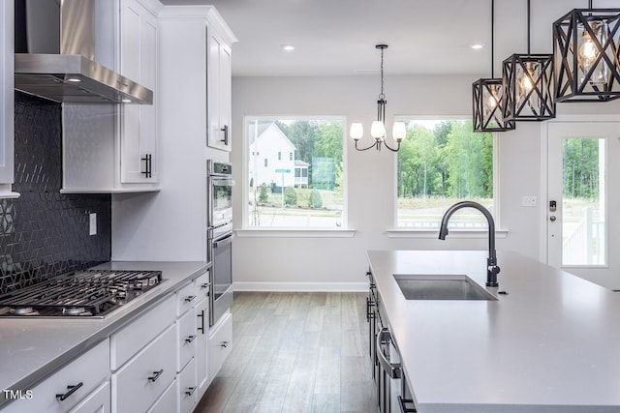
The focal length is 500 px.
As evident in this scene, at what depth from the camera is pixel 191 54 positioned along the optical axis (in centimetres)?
310

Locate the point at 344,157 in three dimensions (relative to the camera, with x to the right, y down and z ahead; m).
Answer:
(0.43, -0.62, 6.25)

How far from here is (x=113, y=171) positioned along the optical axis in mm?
2598

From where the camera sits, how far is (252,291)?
6.27 meters

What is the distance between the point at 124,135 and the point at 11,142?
41.3 inches

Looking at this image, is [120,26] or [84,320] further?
[120,26]

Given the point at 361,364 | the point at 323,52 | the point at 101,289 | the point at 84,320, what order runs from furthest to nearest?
the point at 323,52
the point at 361,364
the point at 101,289
the point at 84,320

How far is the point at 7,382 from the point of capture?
120 centimetres

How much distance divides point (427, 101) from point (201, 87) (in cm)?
374

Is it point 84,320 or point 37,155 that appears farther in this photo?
point 37,155

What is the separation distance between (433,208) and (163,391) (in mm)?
4636

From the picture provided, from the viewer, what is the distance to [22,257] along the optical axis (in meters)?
2.28

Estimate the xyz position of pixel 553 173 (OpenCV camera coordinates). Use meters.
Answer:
(2.90, -0.39, 5.97)

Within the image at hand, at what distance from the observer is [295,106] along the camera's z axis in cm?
624

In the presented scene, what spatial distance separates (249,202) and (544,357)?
523 cm

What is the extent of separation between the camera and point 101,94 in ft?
7.55

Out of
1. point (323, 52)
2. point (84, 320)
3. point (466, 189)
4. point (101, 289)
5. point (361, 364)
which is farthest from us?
point (466, 189)

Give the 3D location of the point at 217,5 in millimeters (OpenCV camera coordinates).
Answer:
(-684, -1490, 3711)

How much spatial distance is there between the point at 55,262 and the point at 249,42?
290 cm

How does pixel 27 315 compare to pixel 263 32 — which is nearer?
pixel 27 315

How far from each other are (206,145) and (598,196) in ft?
16.2

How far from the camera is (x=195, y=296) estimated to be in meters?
2.83

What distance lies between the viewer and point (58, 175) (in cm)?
258
